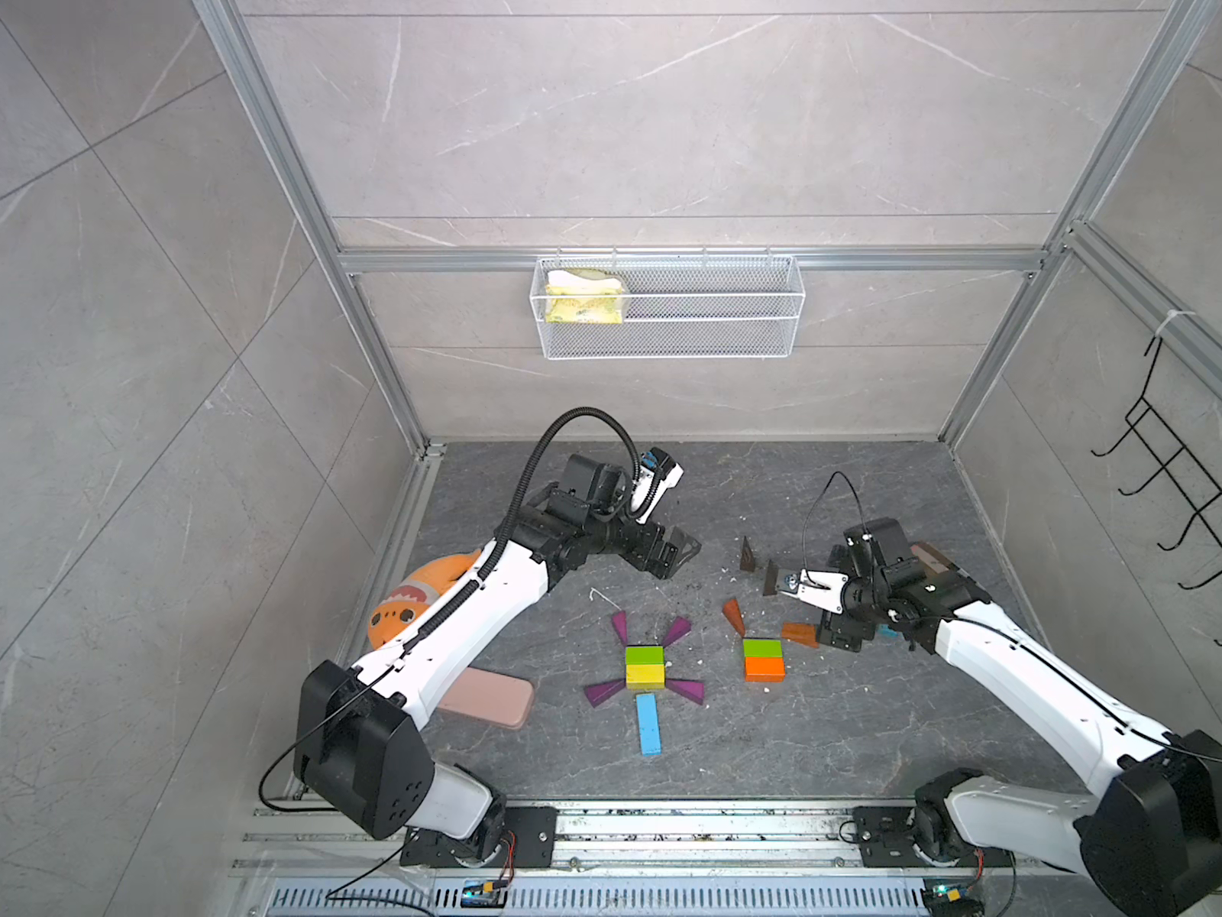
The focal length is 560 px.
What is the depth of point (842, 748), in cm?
82.7
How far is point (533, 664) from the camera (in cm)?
90.9
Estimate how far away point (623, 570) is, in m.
1.022
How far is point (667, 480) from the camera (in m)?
0.708
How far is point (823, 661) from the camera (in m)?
0.917
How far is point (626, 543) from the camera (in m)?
0.685
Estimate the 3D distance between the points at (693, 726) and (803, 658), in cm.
21.5
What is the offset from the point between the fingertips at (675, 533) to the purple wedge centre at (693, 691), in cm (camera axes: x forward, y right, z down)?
6.8, 3.1, 25.0
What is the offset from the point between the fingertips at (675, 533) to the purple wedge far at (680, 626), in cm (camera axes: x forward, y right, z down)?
14.0, 1.4, 16.9
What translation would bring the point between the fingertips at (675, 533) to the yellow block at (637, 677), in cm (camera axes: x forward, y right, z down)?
7.3, -5.7, 23.0
